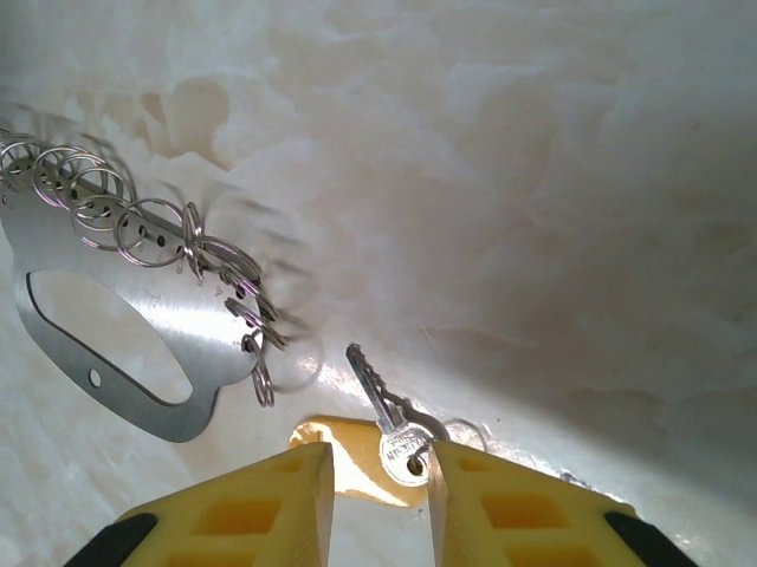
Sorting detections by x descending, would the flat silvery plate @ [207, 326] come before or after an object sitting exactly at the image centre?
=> after
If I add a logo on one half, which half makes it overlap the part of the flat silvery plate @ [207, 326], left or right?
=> left
